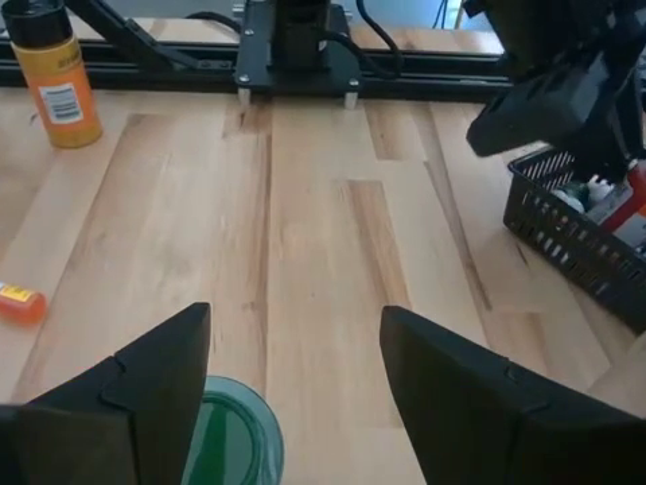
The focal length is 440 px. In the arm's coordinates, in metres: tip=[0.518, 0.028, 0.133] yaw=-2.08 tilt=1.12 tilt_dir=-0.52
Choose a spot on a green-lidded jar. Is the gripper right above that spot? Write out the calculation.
Green-lidded jar: at (237, 443)
Going straight down, the gripper lands at: (280, 482)
Offset right in the picture ≈ -0.018 m
Offset up in the picture ≈ -0.018 m (measured in the arm's xy plane; from this camera angle, the point appears above the landing spot)
Picture right, in the arm's axes = (cos(yaw), sin(yaw)) = (cos(-2.08), sin(-2.08)) = (-0.487, -0.873)
Picture up, in the arm's axes = (-sin(yaw), cos(yaw)) = (0.873, -0.487)
Move = offset right * picture right + offset up * picture up = -0.018 * (-0.487, -0.873) + (-0.018) * (0.873, -0.487) = (-0.007, 0.024) m
Target = tip + move = (0.518, 0.028) + (-0.007, 0.024) = (0.511, 0.052) m
Distance to move = sqrt((-0.007)^2 + 0.024^2) = 0.025 m
Lined up (within 0.02 m)? 0.025 >= 0.02, so no
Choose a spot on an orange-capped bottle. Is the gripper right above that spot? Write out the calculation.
Orange-capped bottle: at (19, 303)
Going straight down, the gripper lands at: (280, 482)
Offset right in the picture ≈ -0.153 m
Offset up in the picture ≈ 0.089 m
Picture right, in the arm's axes = (cos(yaw), sin(yaw)) = (cos(-2.08), sin(-2.08)) = (-0.487, -0.873)
Picture up, in the arm's axes = (-sin(yaw), cos(yaw)) = (0.873, -0.487)
Move = offset right * picture right + offset up * picture up = -0.153 * (-0.487, -0.873) + 0.089 * (0.873, -0.487) = (0.152, 0.090) m
Target = tip + move = (0.518, 0.028) + (0.152, 0.090) = (0.670, 0.118) m
Distance to move = sqrt(0.152^2 + 0.090^2) = 0.177 m
Lined up (within 0.02 m)? 0.177 >= 0.02, so no
